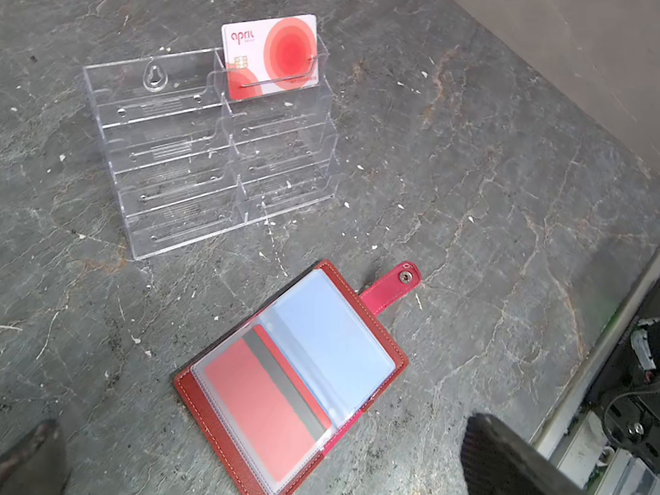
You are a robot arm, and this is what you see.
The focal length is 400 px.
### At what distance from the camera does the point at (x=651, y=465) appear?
Depth: 15.1 inches.

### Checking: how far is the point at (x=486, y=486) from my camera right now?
The point at (x=486, y=486) sits about 3.8 inches away.

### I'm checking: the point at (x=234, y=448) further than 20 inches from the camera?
No

